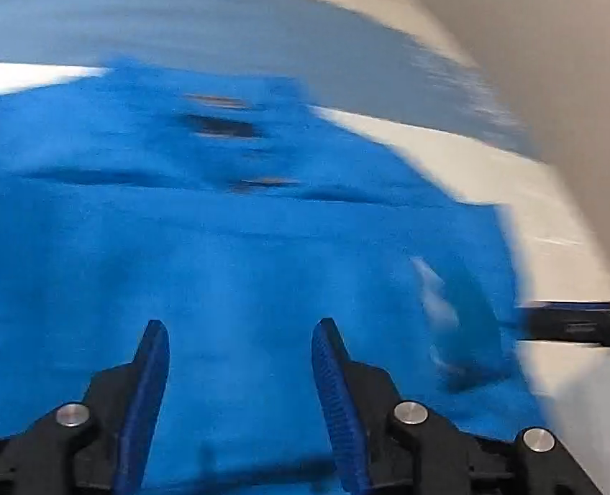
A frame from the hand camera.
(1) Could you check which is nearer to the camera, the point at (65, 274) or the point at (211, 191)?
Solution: The point at (65, 274)
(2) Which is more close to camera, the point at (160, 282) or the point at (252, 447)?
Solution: The point at (252, 447)
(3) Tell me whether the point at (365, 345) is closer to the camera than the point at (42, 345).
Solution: No
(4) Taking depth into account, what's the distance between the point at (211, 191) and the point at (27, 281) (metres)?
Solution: 0.139 m
